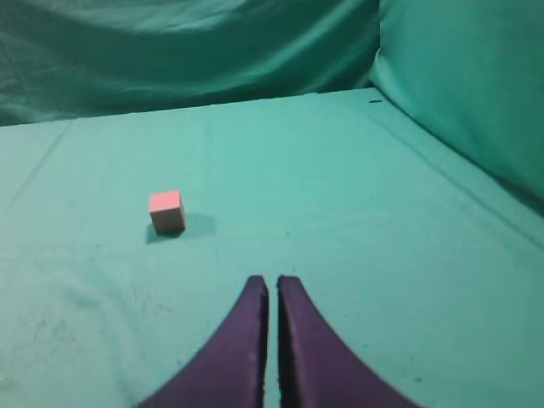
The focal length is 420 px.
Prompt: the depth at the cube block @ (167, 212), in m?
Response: Looks like 0.387 m.

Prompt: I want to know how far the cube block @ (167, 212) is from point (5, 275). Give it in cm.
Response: Roughly 15.0 cm.

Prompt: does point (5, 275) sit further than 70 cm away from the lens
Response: No

